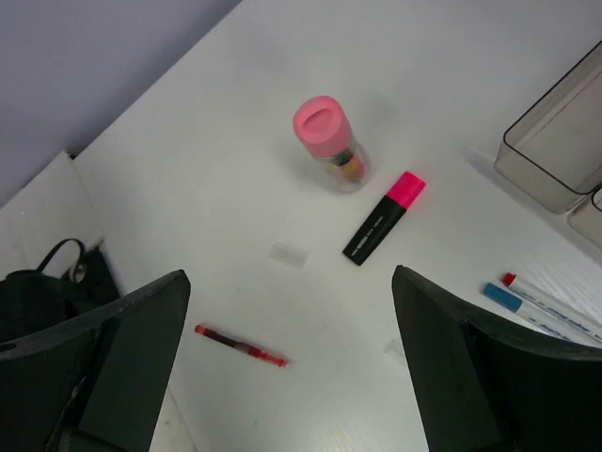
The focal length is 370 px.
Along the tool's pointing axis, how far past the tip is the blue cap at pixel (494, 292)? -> 8.4 cm
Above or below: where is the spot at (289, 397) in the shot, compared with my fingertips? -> below
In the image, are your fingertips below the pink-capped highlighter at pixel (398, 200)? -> yes
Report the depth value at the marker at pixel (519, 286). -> 32.2 cm
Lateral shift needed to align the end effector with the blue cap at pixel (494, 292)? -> right by 17.4 cm
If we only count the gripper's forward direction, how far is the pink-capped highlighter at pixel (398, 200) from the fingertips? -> 17.2 cm
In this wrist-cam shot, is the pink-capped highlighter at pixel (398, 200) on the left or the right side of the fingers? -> right
